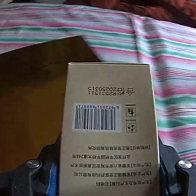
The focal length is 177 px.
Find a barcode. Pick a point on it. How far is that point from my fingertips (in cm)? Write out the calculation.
Where the fingertips would meet: at (107, 129), depth ≈ 13.1 cm
Barcode: at (109, 112), depth ≈ 9.1 cm
Ahead = object depth - fingertip depth = 9.1 - 13.1 = -4.0 cm
Right of the fingertips ≈ 0.1 cm
Down from the fingertips ≈ -2.0 cm
Total distance = √(ahead² + right² + down²) = √((-4.0)² + 0.1² + (-2.0)²) = 4.5 cm
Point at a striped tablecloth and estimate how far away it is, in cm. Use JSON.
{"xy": [184, 60], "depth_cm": 38.8}
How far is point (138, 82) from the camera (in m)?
0.099
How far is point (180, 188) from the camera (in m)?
0.065
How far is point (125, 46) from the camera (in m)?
0.385
